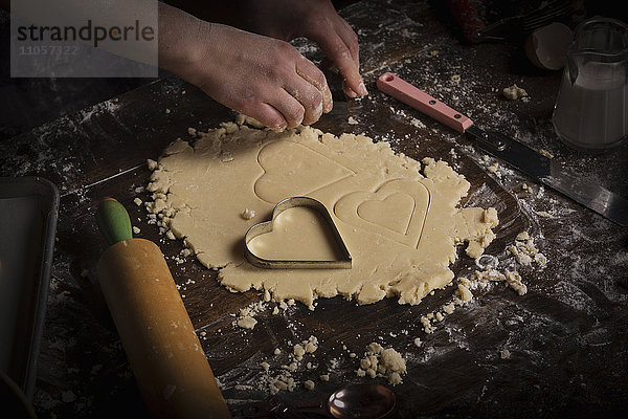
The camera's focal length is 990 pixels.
Operator: If I drew a straight line from the heart-shaped cookie cutter at (296, 263) to the dough crumb at (382, 364), how long would it be? Answer in a sentence.
Robot: A straight line from the heart-shaped cookie cutter at (296, 263) to the dough crumb at (382, 364) would be 113 mm long.
Operator: If I drew a straight line from the spot at (615, 128) to the pink handled knife at (511, 152), how long would it be? Answer in a sentence.
Robot: A straight line from the spot at (615, 128) to the pink handled knife at (511, 152) would be 97 mm long.
Operator: If I drew a straight line from the spot at (422, 12) to the spot at (507, 262), how long would it be? Answer in a sentence.
Robot: A straight line from the spot at (422, 12) to the spot at (507, 262) would be 378 mm long.
Operator: Estimate how far from the lens the heart-shaped cookie cutter at (296, 263) is. Answer in a sentence.
Robot: The heart-shaped cookie cutter at (296, 263) sits 820 mm from the camera.
Operator: Depth reading at the pink handled knife at (511, 152)? Answer in a sentence.
Robot: In this image, the depth of the pink handled knife at (511, 152) is roughly 926 mm.
Operator: Does the dough crumb at (382, 364) lie beyond 1000 mm of the camera?
Robot: no
